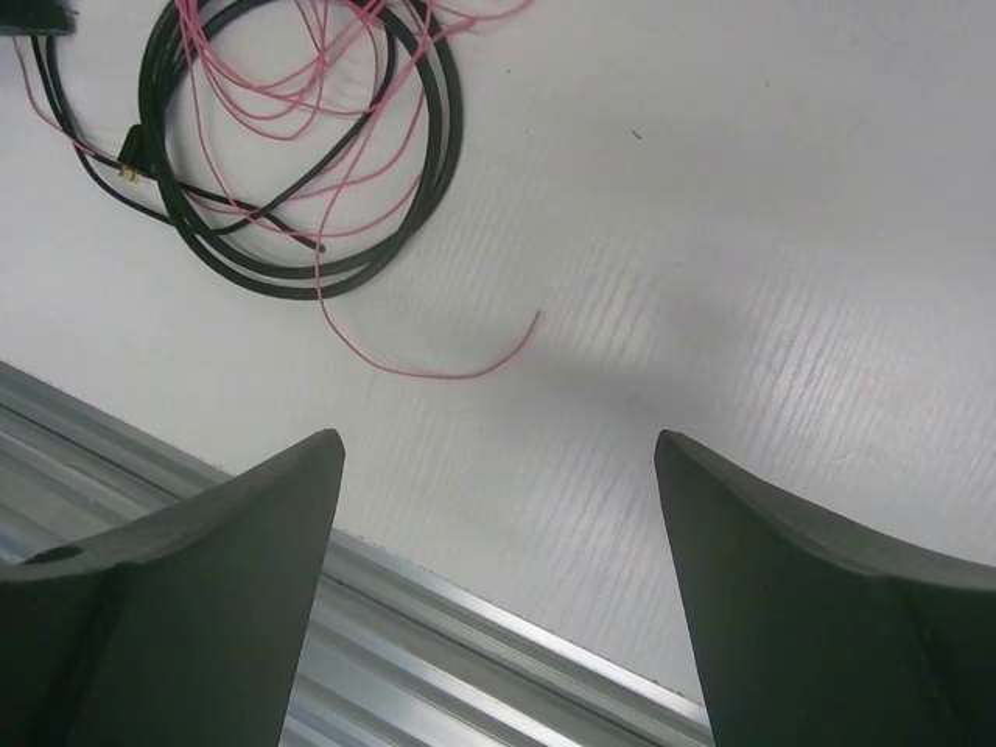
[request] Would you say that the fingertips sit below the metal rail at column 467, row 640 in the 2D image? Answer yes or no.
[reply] no
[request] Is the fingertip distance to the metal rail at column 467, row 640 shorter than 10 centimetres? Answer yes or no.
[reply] no
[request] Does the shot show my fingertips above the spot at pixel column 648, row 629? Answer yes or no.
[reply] yes
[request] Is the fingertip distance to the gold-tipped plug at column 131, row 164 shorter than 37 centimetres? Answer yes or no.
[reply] yes
